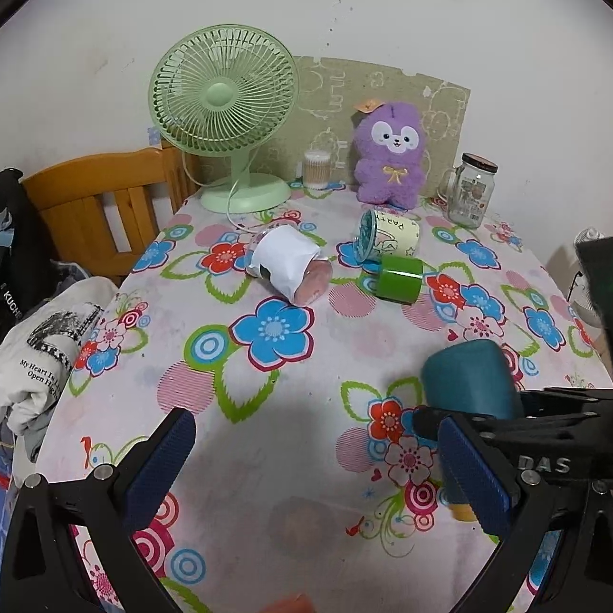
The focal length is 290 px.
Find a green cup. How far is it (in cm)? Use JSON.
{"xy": [400, 279], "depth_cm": 30.2}
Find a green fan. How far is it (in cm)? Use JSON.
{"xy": [223, 88], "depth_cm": 27.3}
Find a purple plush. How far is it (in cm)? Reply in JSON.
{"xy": [389, 139], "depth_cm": 44.3}
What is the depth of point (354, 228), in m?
0.450
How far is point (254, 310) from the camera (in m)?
0.311
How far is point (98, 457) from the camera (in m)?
0.183
